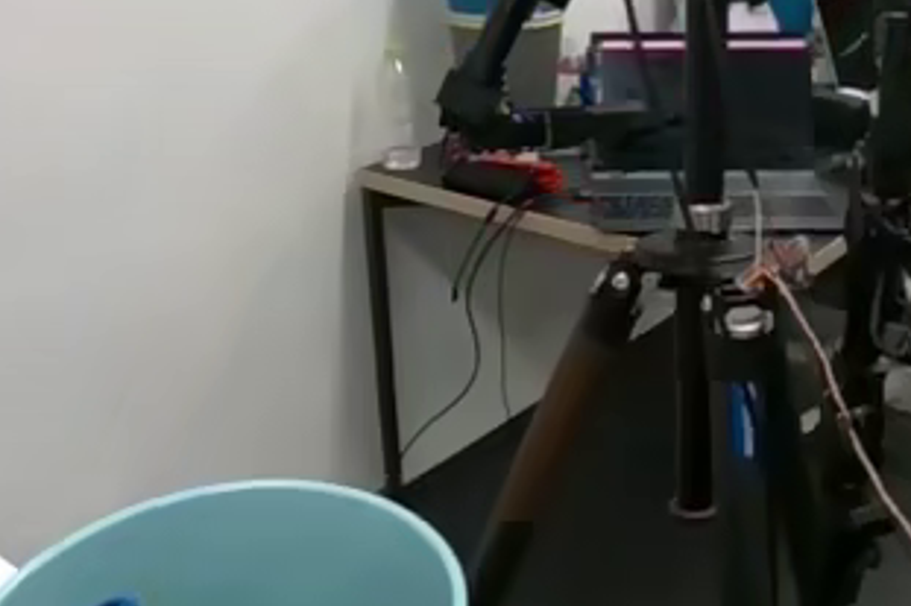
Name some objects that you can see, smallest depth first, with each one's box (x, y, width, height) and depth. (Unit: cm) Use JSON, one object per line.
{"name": "laptop", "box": [589, 32, 255, 199], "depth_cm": 181.3}
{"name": "clear plastic bottle", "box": [381, 47, 41, 126], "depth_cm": 199.6}

